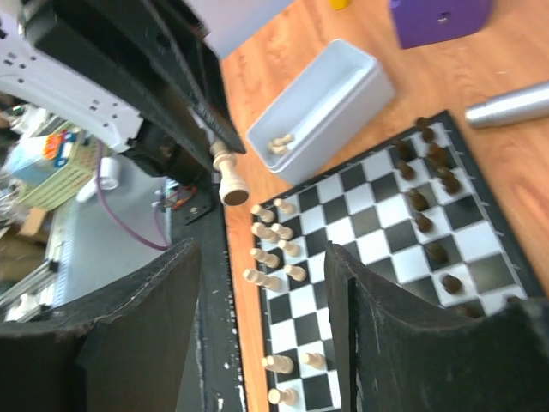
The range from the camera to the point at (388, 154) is 17 in.
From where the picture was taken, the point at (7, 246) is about 108 in away.
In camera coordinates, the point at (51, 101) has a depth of 19 in.
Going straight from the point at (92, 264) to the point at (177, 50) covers 27 in.
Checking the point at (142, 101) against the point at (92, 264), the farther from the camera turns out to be the point at (92, 264).
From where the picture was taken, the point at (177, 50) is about 8 in away.
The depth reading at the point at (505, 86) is 15 in.
